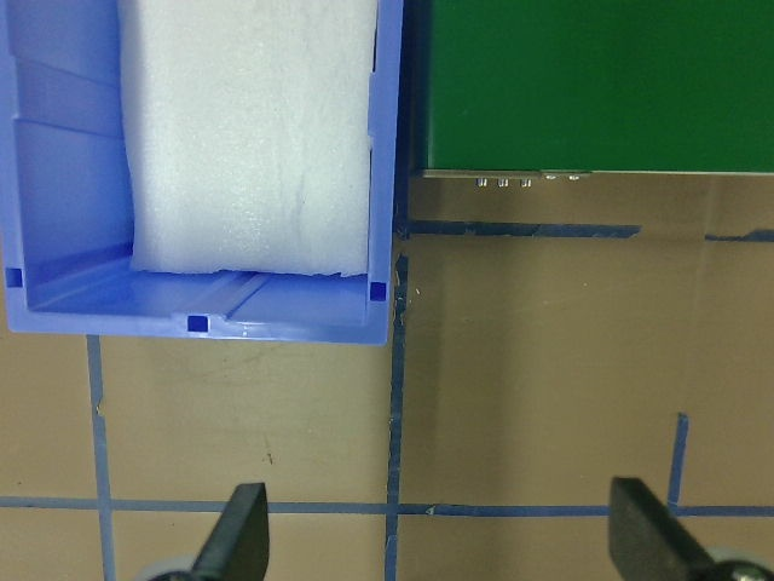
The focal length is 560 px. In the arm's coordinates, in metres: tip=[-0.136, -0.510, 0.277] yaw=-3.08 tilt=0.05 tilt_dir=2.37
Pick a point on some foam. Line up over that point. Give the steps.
Foam: pixel (246, 91)
Spot straight below the gripper: (396, 311)
Gap right in the picture: about -0.100 m
Gap up in the picture: about 0.160 m
Picture right, in the arm's axes = (cos(yaw), sin(yaw)) = (cos(-3.08), sin(-3.08)) = (-0.998, -0.062)
Picture up, in the arm's axes = (-sin(yaw), cos(yaw)) = (0.062, -0.998)
Move = gap right * picture right + gap up * picture up = -0.100 * (-0.998, -0.062) + 0.160 * (0.062, -0.998) = (0.110, -0.153) m
Target = tip + move = (-0.136, -0.510) + (0.110, -0.153) = (-0.026, -0.663) m
Distance to move = sqrt(0.110^2 + (-0.153)^2) = 0.188 m
Already lined up (within 0.02 m)? 0.188 >= 0.02, so no
